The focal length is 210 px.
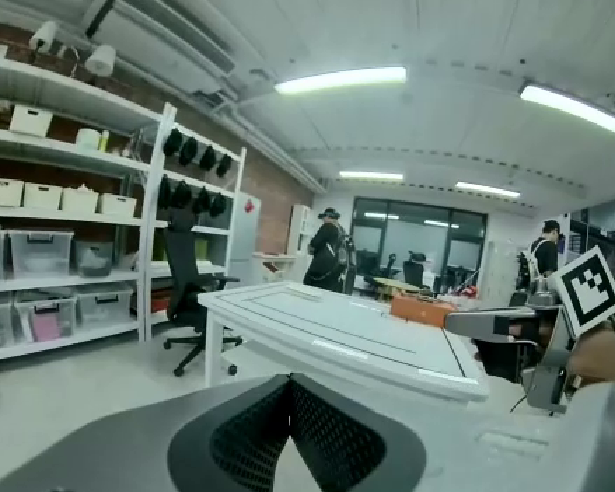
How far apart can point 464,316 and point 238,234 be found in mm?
2559

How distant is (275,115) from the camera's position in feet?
10.127

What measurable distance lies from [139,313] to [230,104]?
8.303 feet

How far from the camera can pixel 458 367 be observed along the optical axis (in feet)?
1.266

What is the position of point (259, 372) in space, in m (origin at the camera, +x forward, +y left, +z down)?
(0.601, 0.150, 0.406)

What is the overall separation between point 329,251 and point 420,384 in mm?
2029

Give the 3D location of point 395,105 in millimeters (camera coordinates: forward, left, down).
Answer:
(2426, -1144, -1811)

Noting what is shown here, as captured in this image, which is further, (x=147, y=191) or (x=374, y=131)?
(x=374, y=131)

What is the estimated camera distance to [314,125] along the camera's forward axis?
326.9 cm

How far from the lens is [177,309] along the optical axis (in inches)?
49.57

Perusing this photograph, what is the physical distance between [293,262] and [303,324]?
3675mm

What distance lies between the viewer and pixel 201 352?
1.503 m

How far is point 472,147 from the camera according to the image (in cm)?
278.5

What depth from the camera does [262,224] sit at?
402.2 cm

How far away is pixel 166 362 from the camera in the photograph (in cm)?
124.8

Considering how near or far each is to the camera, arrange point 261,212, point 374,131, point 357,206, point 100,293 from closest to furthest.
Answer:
point 100,293 < point 374,131 < point 261,212 < point 357,206

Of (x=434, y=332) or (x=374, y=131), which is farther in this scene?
(x=374, y=131)

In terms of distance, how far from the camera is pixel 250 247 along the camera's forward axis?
2.771 m

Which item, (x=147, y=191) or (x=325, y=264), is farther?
(x=325, y=264)

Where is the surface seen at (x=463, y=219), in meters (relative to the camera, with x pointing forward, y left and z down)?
(4.787, -3.921, -0.736)

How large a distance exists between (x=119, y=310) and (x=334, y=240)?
2157 millimetres

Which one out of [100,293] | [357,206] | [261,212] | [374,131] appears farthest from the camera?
[357,206]

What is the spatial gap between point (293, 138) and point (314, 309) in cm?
385.6
